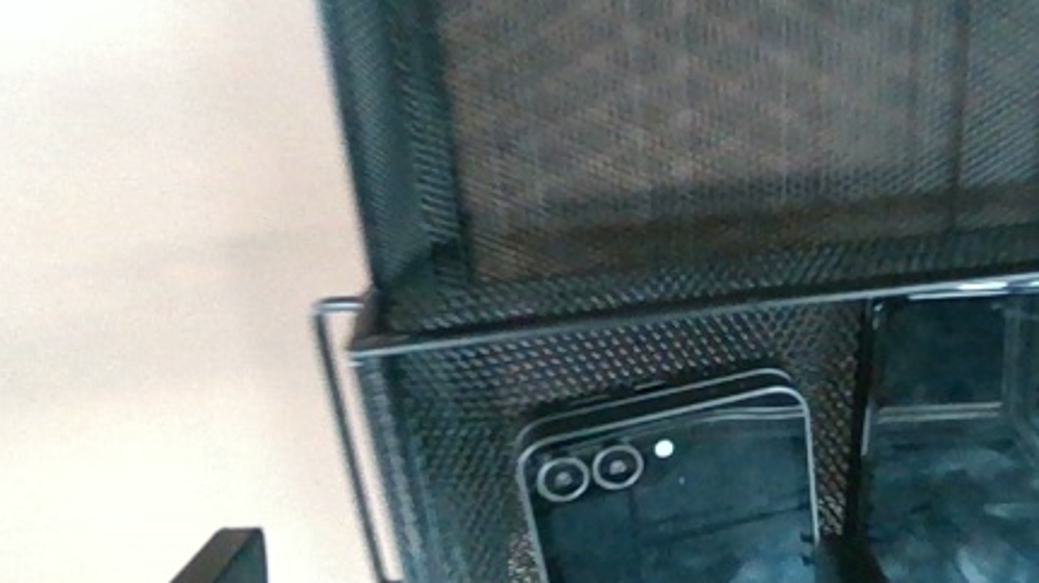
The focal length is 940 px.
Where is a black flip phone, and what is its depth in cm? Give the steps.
Location: (664, 531)
Opposite edges: (538, 557), (814, 488)
Apparent span = √((814 - 538)² + (557 - 488)²) = 284 px
True span ≈ 7.1 cm
Distance = focal length · true span / apparent span = 940 · 7.1 / 284 = 23.5 cm
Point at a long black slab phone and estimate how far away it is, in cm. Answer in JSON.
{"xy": [994, 480], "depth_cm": 24.0}
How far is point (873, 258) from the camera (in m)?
0.209
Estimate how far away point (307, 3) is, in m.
0.318
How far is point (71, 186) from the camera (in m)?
0.335
